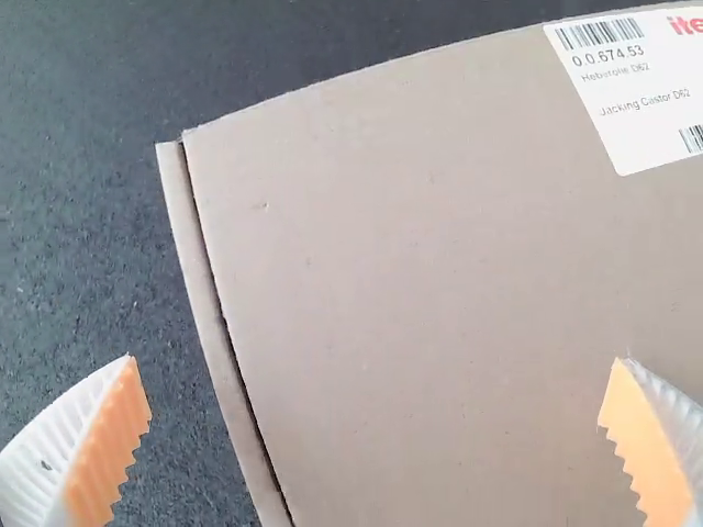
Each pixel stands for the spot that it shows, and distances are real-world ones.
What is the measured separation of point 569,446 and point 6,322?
22.7 cm

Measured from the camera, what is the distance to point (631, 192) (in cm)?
13.0

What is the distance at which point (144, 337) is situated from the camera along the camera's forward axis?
0.212 meters

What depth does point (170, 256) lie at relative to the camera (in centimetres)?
22.0

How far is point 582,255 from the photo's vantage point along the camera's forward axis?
12.8 centimetres

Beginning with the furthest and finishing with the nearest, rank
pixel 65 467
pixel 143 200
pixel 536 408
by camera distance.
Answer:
pixel 143 200
pixel 536 408
pixel 65 467

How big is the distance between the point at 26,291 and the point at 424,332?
0.614 ft

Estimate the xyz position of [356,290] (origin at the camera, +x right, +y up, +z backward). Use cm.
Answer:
(-0.5, -0.3, -12.8)

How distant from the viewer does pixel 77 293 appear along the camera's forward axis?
8.60 inches

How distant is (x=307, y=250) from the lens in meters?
0.130

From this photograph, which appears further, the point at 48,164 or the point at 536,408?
the point at 48,164

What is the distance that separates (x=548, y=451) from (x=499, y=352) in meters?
0.024

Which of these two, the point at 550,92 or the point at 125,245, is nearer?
the point at 550,92

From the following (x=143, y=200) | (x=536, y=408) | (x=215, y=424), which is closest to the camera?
(x=536, y=408)

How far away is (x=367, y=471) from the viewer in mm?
120

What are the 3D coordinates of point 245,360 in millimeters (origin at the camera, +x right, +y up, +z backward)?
(-28, -18, -125)

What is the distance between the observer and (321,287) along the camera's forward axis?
0.420 ft

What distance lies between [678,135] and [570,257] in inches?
1.84

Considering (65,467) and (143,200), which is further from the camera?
(143,200)

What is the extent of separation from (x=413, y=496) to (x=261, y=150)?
3.28 inches

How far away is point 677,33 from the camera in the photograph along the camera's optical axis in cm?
14.1

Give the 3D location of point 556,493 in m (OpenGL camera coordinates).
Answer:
(0.038, -0.047, -0.118)

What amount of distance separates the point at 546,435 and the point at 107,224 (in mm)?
188
